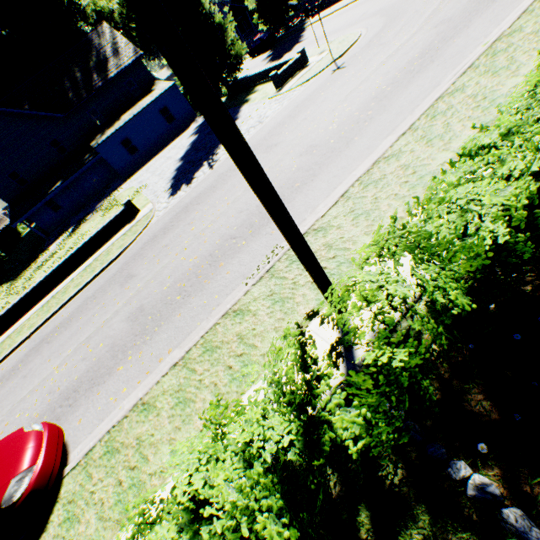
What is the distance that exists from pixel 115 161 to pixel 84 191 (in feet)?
22.6

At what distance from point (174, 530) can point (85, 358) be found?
25.6ft

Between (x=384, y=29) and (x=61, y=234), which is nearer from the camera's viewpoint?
(x=384, y=29)

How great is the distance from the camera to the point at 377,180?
21.1 feet

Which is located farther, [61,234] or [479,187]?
[61,234]

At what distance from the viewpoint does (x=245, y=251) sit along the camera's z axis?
758 cm

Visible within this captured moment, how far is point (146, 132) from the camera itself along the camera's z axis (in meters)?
27.1

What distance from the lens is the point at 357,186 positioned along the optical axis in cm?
665

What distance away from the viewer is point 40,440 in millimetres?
5605

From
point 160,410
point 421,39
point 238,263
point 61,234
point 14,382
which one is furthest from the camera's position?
point 61,234

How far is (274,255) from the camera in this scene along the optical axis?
6.80 m

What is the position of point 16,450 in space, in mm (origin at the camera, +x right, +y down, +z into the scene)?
(-5066, 3616, 5395)

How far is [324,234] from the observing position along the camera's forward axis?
614 cm

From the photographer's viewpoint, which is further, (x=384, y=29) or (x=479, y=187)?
(x=384, y=29)

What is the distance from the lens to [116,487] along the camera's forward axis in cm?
471

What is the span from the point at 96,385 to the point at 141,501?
5.59m

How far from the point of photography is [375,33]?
48.0 ft

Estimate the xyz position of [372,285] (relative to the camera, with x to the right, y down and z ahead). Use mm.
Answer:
(1038, 158, 2734)

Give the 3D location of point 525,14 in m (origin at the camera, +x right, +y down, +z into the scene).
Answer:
(7.34, -7.34, 7.77)

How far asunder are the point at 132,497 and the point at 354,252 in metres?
5.73

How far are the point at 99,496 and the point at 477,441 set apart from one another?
5.98 m

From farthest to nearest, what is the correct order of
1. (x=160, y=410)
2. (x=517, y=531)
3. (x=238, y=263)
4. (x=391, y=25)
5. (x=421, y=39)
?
(x=391, y=25) > (x=421, y=39) > (x=238, y=263) > (x=160, y=410) > (x=517, y=531)

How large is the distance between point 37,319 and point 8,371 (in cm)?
264
